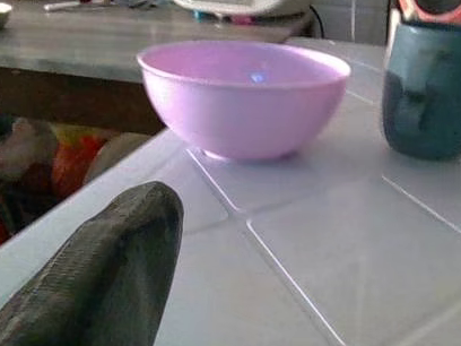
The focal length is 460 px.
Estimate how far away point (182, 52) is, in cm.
33.7
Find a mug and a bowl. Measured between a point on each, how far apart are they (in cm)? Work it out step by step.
Mug: at (443, 66), depth ≈ 29.0 cm
Bowl: at (244, 101), depth ≈ 25.4 cm
Offset across the image ≈ 12.4 cm
Depth offset = 29.0 - 25.4 = 3.6 cm
Distance = √(offset across the image² + depth offset²) = √(12.4² + 3.6²) = 12.9 cm
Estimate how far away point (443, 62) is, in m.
0.29
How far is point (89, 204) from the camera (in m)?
0.24
